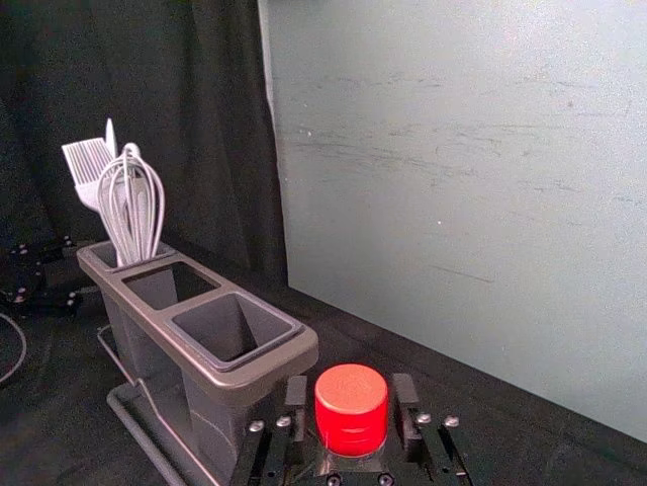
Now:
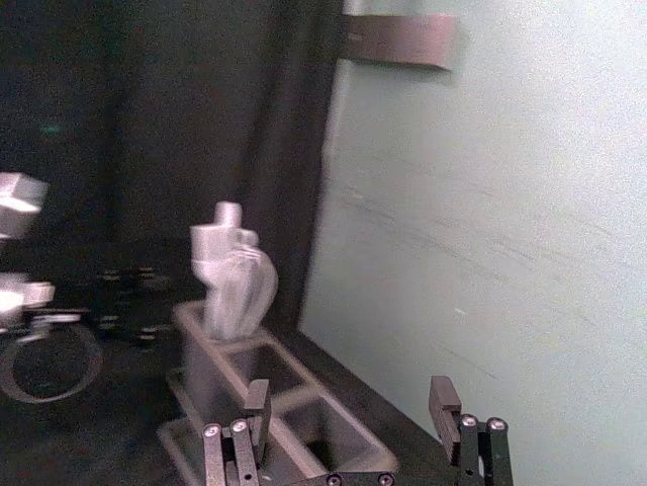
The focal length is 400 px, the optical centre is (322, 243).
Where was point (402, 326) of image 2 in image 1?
[387, 256]
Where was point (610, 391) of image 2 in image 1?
[610, 257]
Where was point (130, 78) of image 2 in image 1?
[24, 56]
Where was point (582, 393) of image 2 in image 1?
[583, 269]
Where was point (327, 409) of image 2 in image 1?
[239, 303]
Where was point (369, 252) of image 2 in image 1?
[335, 189]
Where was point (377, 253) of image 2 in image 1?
[343, 188]
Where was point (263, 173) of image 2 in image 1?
[206, 135]
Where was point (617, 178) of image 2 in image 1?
[566, 18]
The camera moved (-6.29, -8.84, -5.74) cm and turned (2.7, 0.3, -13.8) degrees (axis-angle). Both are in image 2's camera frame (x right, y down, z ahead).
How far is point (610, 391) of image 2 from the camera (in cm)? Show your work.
In image 1: (610, 257)
Lens distortion: small
With the camera's turn undone = (610, 257) rotated by (-2.7, -0.3, 13.8) degrees = (595, 344)
Parallax in y = 344 - 391 = -47 px
Pixels from centre = 344 - 243 = 101 px
Depth = (focal length × move down - pixels from centre × move ahead) / parallax = (400 × (-8.84) - 101 × (-5.74)) / (-47) = (-3536 - (-579.74)) / (-47) = -2956.26 / (-47) = 62.9 cm
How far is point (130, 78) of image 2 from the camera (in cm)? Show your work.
In image 1: (24, 56)
Lens distortion: small
With the camera's turn undone = (24, 56) rotated by (-2.7, -0.3, 13.8) degrees = (78, 14)
Parallax in y = 14 - 78 = -64 px
Pixels from centre = 14 - 243 = -229 px
Depth = (focal length × move down - pixels from centre × move ahead) / parallax = (400 × (-8.84) - (-229) × (-5.74)) / (-64) = (-3536 - 1314.46) / (-64) = -4850.46 / (-64) = 75.8 cm
